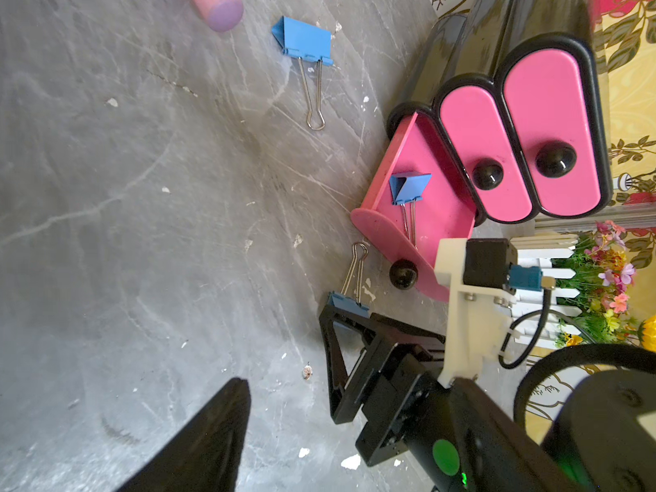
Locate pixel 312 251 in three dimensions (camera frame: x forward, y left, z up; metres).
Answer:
(0.245, 0.013, -0.004)

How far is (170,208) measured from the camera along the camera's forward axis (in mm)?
177

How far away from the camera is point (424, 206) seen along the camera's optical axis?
0.344m

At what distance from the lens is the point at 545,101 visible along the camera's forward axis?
213mm

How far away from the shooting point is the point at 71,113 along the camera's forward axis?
0.150 metres

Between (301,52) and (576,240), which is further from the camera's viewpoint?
(576,240)

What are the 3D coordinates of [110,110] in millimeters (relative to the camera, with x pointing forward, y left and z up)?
(160, 121, 71)

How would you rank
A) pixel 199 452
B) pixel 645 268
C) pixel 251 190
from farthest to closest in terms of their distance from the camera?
pixel 645 268 > pixel 251 190 > pixel 199 452

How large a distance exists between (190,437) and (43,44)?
19.1 centimetres

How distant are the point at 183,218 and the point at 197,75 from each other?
9.3cm

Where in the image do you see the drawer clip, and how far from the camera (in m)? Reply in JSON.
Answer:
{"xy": [408, 187], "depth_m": 0.295}

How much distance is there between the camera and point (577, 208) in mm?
274

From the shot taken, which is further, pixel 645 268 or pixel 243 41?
pixel 645 268

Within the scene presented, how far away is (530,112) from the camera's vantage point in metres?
0.224

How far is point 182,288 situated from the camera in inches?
7.09

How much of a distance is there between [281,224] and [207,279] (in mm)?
67

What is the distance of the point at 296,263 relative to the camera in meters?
0.233

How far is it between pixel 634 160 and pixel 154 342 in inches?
34.00
